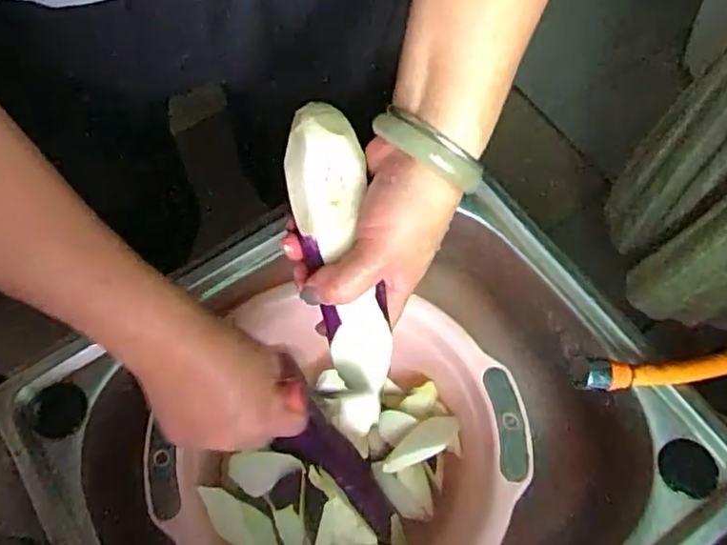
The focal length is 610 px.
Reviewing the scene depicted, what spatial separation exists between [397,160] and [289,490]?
0.290 metres

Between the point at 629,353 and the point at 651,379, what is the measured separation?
0.083ft

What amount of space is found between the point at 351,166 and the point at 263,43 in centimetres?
17.3

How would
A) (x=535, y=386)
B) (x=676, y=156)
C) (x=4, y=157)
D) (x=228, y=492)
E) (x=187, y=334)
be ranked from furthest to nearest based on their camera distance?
(x=676, y=156)
(x=535, y=386)
(x=228, y=492)
(x=187, y=334)
(x=4, y=157)

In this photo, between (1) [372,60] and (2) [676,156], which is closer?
(1) [372,60]

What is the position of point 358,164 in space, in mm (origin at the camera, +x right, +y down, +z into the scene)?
(-3, -63, 356)

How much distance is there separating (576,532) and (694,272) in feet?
1.297

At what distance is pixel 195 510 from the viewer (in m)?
0.464

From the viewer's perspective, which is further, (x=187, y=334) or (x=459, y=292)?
(x=459, y=292)

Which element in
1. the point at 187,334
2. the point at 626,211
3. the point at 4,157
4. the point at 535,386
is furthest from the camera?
the point at 626,211

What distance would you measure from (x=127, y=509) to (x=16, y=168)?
0.271 metres

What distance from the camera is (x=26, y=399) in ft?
1.458

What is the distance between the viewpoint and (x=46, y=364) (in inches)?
17.73

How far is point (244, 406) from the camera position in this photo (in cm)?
37.0

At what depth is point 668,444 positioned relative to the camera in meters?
0.436

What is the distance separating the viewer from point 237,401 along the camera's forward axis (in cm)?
36.9

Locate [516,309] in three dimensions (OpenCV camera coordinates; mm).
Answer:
(144, 34, 582)

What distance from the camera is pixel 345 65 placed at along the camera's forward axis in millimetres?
567

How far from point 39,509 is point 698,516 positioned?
0.441 m

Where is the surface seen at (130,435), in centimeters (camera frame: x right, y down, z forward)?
(-17.9, 12.5, 46.2)

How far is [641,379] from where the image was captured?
1.429ft

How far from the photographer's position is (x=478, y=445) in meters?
0.511
